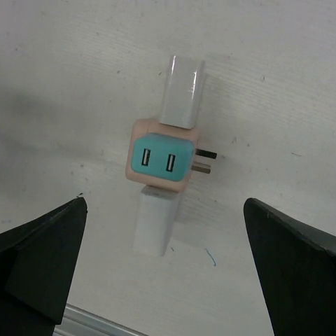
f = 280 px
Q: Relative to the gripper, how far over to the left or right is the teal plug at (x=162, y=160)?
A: From here, 0.1 inches left.
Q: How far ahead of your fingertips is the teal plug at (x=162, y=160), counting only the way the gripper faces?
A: Roughly 1.9 inches ahead of the tips.
